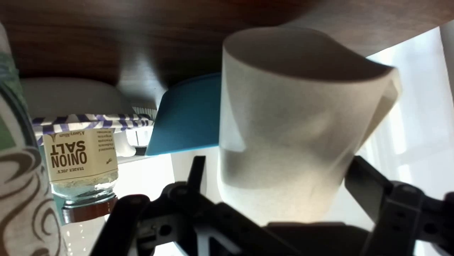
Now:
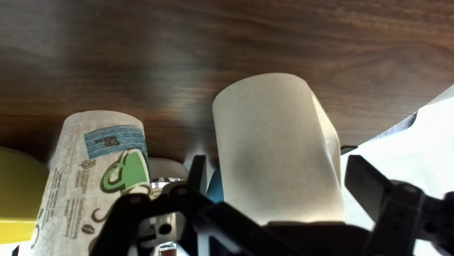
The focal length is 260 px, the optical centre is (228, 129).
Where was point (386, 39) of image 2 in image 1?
out of view
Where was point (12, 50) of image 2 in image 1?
out of view
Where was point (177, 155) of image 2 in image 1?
[103, 74]
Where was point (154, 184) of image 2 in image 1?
[58, 127]
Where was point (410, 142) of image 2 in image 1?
hidden
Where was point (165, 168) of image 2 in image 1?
[83, 94]
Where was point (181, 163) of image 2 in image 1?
[113, 84]
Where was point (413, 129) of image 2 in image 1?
hidden
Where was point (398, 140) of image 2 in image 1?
hidden
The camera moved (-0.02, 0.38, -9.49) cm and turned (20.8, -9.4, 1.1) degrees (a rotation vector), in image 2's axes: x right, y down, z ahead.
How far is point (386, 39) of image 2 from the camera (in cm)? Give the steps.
In image 1: out of view, so can't triangulate
Depth by eye ≈ 16.4 cm
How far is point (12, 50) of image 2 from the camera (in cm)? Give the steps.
In image 1: out of view, so can't triangulate
Depth by eye ≈ 13.0 cm
